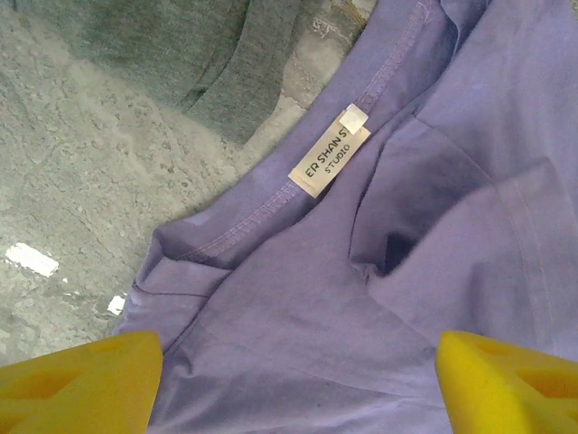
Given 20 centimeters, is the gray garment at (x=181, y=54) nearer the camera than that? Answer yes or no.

yes

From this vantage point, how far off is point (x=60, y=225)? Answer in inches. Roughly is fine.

~6 inches

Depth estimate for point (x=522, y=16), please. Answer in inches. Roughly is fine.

~7 inches

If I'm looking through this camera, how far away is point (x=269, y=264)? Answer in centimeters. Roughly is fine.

~17 centimeters

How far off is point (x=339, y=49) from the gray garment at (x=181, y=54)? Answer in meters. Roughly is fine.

~0.07 meters

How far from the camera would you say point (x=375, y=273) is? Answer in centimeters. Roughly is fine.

~18 centimeters

